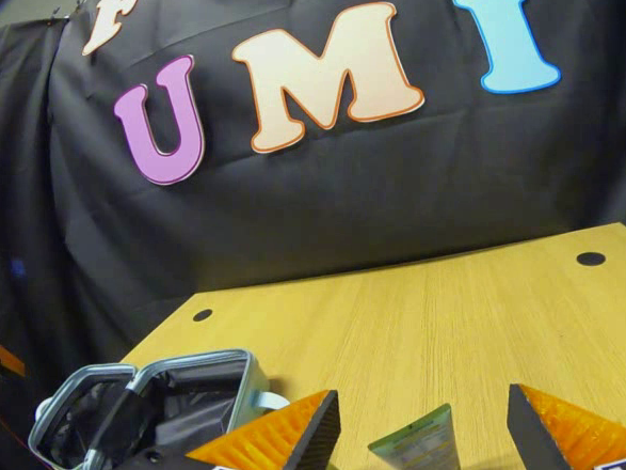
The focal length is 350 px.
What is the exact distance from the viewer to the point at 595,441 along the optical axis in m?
0.06

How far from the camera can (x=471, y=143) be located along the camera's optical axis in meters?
0.59

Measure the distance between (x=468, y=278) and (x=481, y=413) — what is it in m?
0.34

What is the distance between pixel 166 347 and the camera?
2.321 ft

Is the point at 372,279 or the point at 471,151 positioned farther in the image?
the point at 372,279

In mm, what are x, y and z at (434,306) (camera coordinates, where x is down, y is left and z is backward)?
(138, -202, -539)

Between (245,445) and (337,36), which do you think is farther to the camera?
(337,36)

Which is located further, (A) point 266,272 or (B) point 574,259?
(A) point 266,272

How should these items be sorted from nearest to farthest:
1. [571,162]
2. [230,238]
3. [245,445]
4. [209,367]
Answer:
[245,445] → [209,367] → [571,162] → [230,238]

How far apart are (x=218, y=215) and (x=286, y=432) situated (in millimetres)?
738

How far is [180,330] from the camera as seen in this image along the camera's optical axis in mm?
773

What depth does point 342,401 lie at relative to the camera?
1.339ft

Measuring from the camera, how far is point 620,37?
38.2cm

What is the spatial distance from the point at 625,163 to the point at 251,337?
2.981ft

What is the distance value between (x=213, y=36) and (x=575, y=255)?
96.4cm

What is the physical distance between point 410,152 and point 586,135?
0.38 metres

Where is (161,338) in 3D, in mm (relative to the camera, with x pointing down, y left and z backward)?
(275, 402, -763)

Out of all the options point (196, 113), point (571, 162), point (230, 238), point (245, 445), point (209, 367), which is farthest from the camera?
point (230, 238)

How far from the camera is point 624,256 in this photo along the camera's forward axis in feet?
1.36

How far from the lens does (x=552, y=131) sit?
1.724 feet

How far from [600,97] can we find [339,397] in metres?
0.80

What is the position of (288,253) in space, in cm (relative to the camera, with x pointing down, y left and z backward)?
(4.8, 5.9, -79.6)

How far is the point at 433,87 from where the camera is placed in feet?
1.90
